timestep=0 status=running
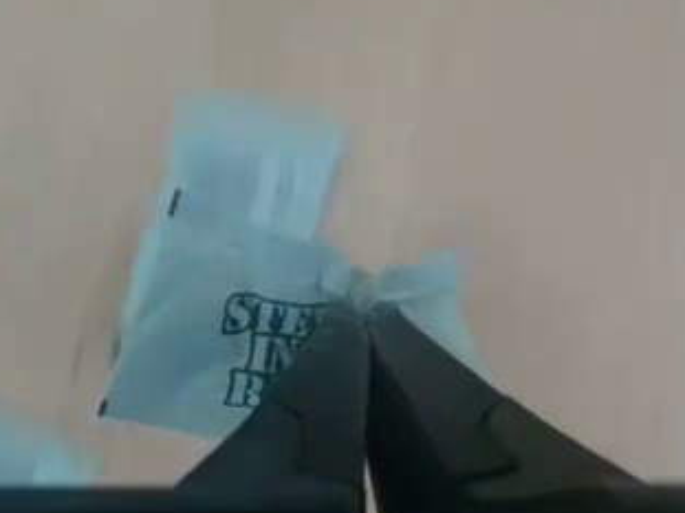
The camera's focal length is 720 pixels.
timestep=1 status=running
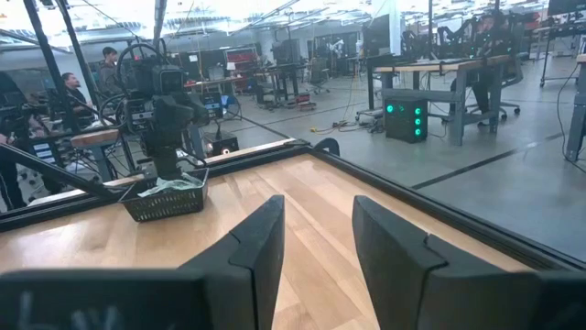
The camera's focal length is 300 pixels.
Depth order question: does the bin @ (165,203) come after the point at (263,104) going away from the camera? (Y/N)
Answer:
N
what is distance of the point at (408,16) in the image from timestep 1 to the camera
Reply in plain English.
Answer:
Depth: 365.7 cm.
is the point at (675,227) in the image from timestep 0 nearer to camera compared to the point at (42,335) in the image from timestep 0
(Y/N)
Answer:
N
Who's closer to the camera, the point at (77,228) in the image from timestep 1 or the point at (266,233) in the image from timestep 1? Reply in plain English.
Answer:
Going with the point at (266,233) in the image from timestep 1.
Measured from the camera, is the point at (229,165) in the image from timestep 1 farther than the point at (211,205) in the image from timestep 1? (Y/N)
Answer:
Y
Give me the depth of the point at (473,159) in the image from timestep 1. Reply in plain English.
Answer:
280.9 cm or so.
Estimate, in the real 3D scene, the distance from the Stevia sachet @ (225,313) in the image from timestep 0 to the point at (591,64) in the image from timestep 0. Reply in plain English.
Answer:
About 9.8 cm.
